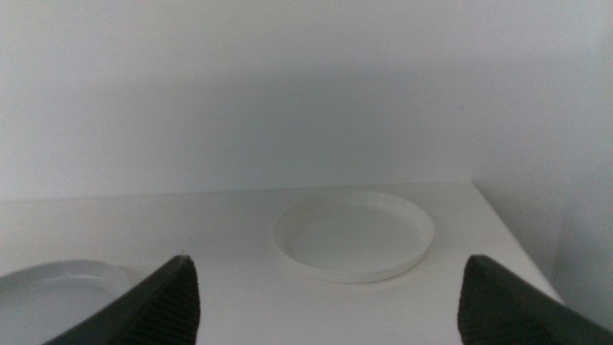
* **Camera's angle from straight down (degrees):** 68
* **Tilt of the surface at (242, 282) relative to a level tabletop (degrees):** 0
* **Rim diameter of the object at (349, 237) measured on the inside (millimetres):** 173
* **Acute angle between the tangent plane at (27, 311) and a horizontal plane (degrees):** 1
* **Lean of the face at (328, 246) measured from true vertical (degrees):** 90
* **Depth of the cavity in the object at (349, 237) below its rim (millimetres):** 15
